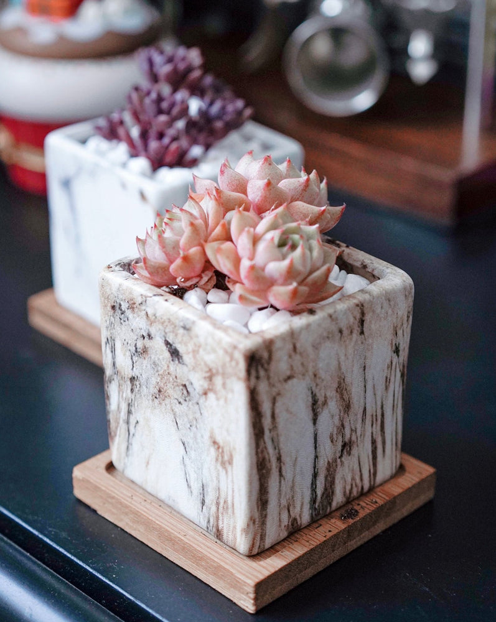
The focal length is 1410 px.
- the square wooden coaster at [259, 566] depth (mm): 439
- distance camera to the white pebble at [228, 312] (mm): 427
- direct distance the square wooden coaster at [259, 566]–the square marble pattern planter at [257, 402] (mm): 58
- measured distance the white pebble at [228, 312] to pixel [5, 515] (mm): 124
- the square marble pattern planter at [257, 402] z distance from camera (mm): 416
